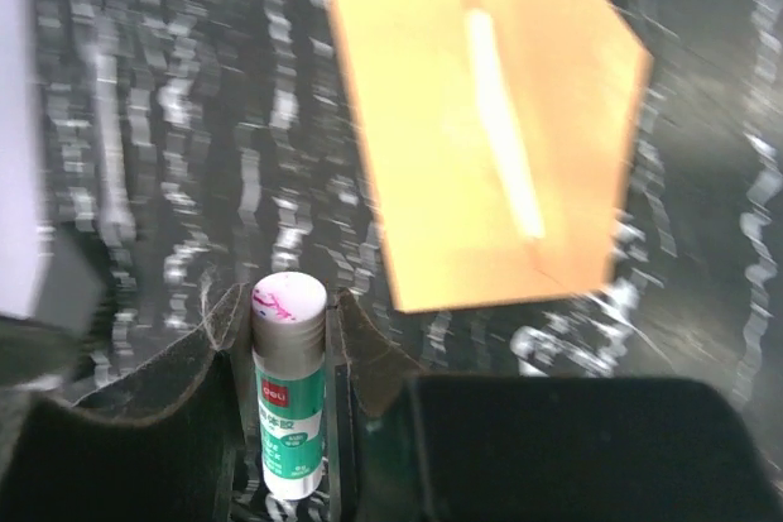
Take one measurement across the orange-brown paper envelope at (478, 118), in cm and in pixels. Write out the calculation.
Actual size ≈ 16.4 cm
Endpoints: (360, 145), (643, 81)
Apparent size = √((643 - 360)² + (145 - 81)²) = 290 px
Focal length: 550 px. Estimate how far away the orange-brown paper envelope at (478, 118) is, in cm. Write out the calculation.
Distance from the camera = focal length · actual size / apparent size = 550 · 16.4 / 290 = 31.1 cm
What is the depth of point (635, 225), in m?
0.275
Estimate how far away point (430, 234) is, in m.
0.341
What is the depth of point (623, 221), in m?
0.278
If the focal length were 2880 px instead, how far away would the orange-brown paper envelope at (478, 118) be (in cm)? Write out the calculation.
Distance from the camera = focal length · actual size / apparent size = 2880 · 16.4 / 290 = 162.9 cm
